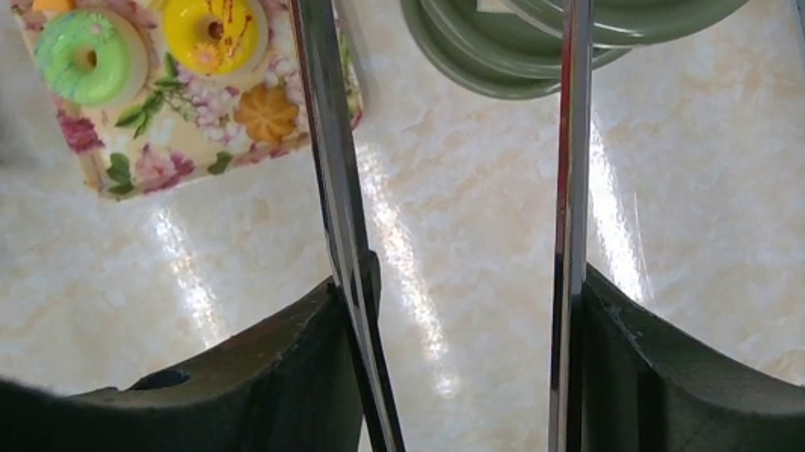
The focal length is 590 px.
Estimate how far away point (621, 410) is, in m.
0.083
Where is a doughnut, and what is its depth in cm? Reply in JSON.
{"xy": [92, 56], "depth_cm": 41.0}
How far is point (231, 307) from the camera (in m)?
0.463
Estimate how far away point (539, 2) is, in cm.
18.3
